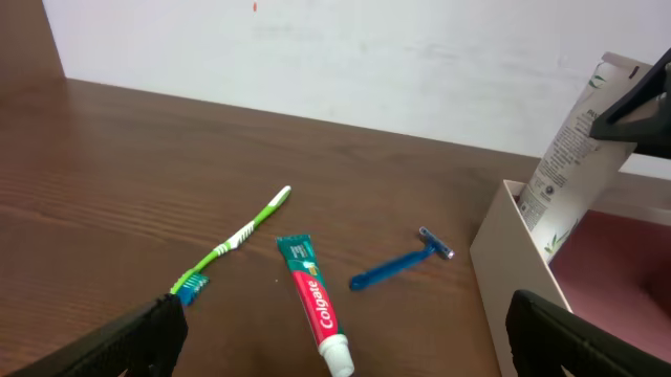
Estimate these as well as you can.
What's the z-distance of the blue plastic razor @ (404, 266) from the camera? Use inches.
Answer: That's 13.0 inches.
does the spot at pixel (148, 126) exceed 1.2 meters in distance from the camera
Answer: No
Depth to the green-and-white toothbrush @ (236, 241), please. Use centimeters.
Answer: It's roughly 32.2 centimeters from the lens.
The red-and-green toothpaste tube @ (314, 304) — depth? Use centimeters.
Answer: 26.4 centimeters, roughly.
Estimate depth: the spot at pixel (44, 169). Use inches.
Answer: Depth: 15.2 inches.
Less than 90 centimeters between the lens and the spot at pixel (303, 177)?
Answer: Yes
